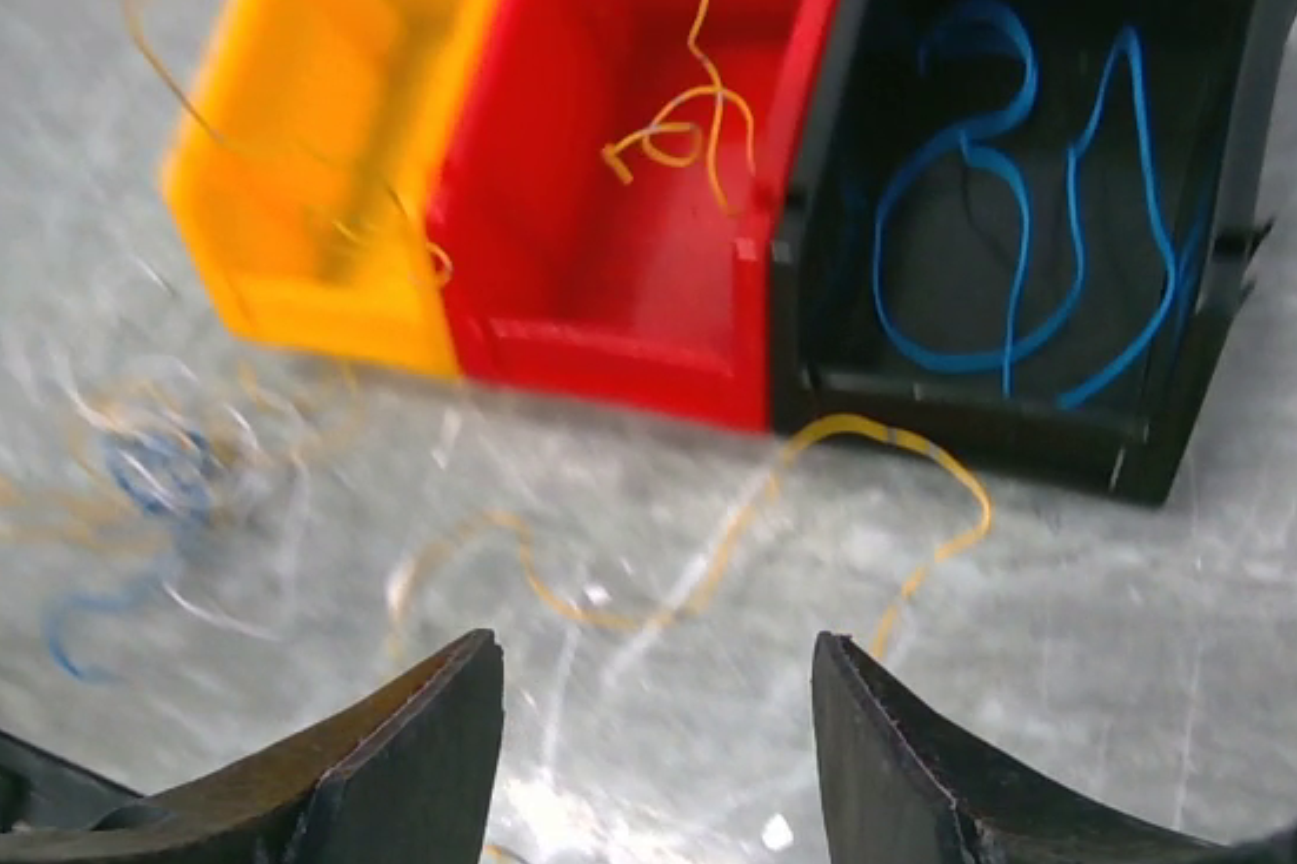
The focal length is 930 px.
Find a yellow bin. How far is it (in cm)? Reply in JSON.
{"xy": [333, 78], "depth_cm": 39.8}
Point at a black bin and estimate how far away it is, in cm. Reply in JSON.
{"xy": [970, 74], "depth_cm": 33.3}
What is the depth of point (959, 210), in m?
0.326
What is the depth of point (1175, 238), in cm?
28.9
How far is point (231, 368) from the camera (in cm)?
42.2
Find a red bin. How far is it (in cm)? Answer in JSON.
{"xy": [610, 290], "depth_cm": 36.5}
